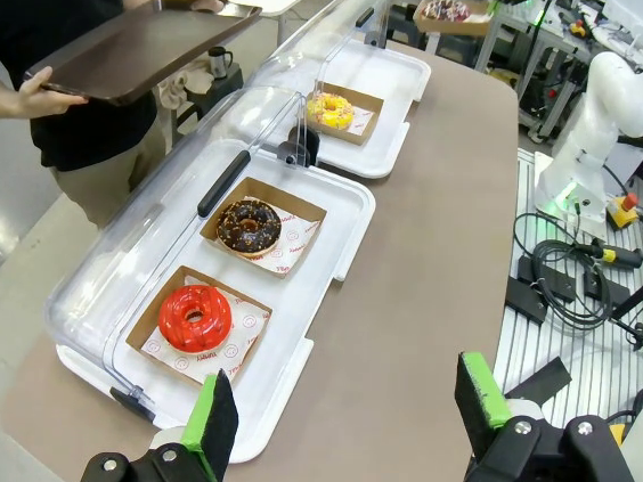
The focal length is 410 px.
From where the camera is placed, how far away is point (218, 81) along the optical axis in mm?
1621

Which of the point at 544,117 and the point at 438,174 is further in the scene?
the point at 544,117

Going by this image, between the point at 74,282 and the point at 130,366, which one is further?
the point at 130,366

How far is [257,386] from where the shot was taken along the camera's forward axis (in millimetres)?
471

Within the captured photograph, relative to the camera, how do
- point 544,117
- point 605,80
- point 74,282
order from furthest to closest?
1. point 544,117
2. point 605,80
3. point 74,282

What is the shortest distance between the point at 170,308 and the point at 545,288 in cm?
71.0

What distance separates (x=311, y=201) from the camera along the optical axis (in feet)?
2.14

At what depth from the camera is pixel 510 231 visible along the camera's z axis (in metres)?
0.68

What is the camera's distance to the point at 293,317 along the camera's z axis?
0.53 metres

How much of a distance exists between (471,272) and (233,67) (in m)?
1.46

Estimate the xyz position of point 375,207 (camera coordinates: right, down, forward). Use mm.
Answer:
(89, -54, 670)

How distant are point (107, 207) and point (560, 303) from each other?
1.08m

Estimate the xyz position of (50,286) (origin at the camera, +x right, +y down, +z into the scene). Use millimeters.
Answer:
(-1109, 183, 1433)

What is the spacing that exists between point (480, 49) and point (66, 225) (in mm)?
2524

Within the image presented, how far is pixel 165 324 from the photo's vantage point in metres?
0.47

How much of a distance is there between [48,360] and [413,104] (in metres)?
0.83

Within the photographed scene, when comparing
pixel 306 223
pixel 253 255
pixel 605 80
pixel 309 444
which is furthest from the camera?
pixel 605 80

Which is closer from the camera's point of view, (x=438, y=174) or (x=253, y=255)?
(x=253, y=255)

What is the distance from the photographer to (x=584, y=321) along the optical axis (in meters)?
0.72

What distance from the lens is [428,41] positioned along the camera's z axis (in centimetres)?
226.2

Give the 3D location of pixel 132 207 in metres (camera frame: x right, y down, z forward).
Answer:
(-0.200, -0.036, 0.407)

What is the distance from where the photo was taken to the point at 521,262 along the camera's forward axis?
0.82 metres

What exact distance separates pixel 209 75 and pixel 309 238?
131.2 centimetres
